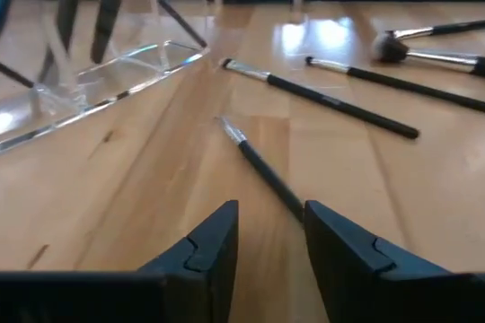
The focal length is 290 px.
How far do I shift left or right to line up with the thin dark brush at (x=259, y=166)?

0.4 centimetres left

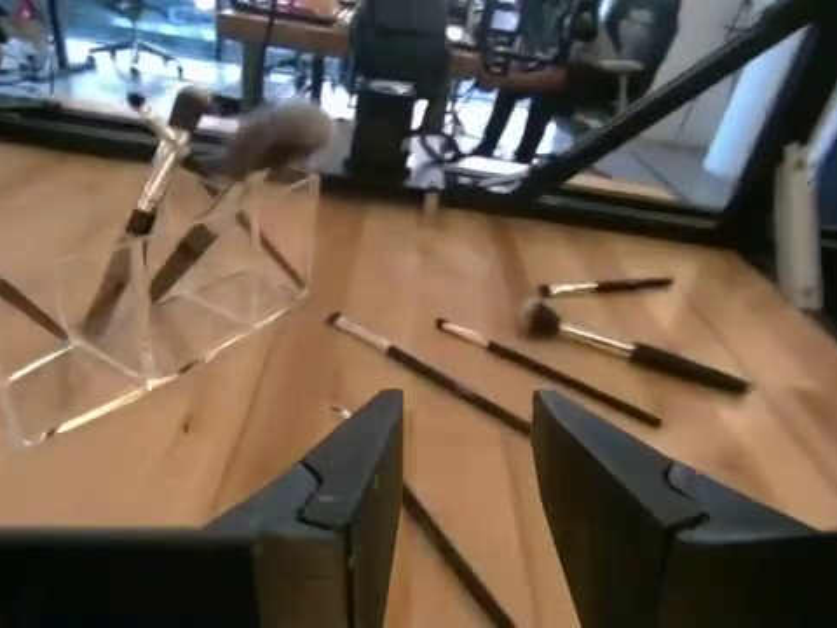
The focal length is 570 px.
How far do I shift left or right to line up with the thin dark brush at (x=428, y=372)?

0.7 centimetres left

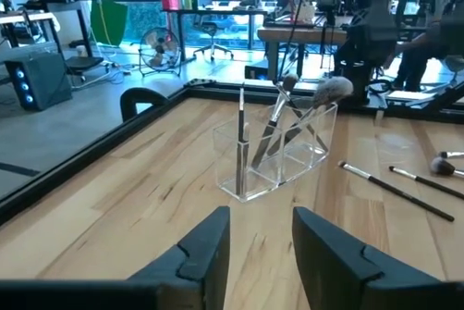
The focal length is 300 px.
How far do I shift left or right to line up with the holder at (x=280, y=148)?

4.6 centimetres right

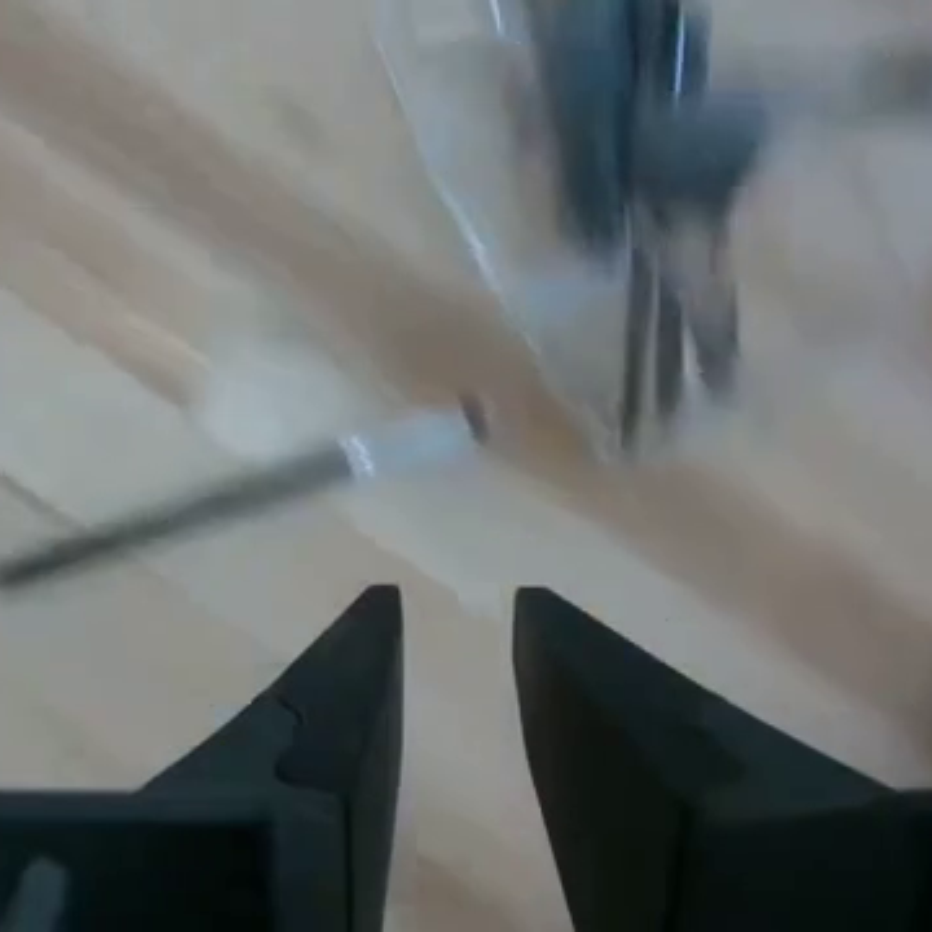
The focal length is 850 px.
How far do I shift left or right to line up with the loose brush at (x=236, y=493)?

5.1 centimetres left

